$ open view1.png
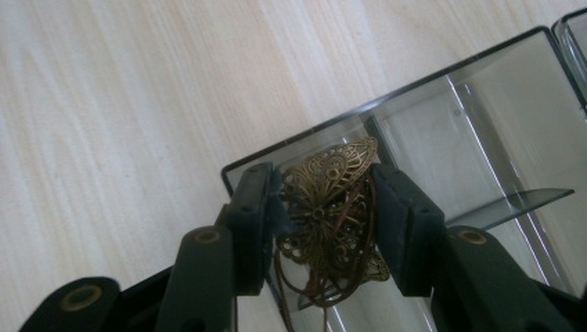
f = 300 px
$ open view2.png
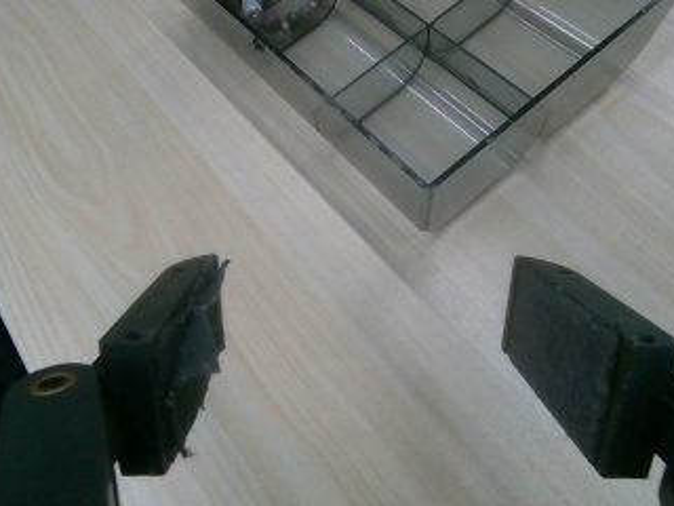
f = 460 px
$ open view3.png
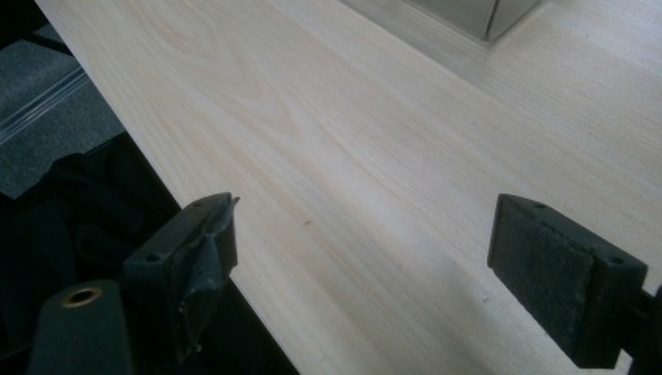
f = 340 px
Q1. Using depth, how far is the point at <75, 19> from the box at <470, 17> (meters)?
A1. ~0.252 meters

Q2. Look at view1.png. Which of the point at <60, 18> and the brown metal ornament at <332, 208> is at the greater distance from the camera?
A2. the point at <60, 18>

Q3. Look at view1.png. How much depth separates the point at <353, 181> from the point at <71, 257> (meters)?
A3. ~0.057 meters

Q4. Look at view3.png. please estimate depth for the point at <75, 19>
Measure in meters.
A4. ~0.230 meters

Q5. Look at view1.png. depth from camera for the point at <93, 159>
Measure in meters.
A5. ~0.155 meters

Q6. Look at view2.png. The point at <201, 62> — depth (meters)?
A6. ~0.227 meters

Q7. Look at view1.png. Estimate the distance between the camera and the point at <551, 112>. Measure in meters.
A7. ~0.147 meters

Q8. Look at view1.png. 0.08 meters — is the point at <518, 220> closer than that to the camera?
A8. no

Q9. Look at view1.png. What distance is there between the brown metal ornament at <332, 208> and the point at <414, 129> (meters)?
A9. ~0.077 meters

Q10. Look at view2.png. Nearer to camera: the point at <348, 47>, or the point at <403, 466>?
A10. the point at <403, 466>

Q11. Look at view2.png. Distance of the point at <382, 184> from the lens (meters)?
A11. ~0.175 meters

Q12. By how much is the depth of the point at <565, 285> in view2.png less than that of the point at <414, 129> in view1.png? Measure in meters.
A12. 0.064 meters

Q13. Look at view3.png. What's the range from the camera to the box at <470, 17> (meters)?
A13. ~0.154 meters

